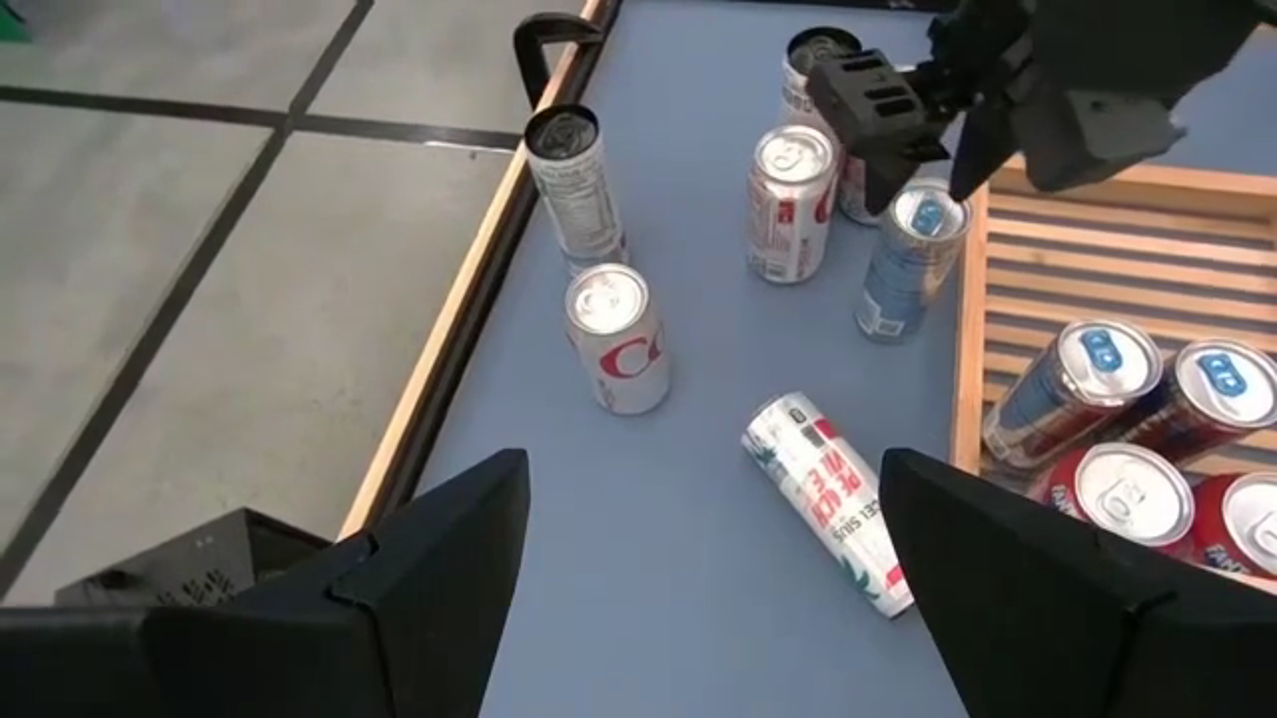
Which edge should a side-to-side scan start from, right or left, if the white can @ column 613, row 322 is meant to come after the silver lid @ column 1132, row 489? right
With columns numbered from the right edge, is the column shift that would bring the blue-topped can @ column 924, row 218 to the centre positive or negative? positive
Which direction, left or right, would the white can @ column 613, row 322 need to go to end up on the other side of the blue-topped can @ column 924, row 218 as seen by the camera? right
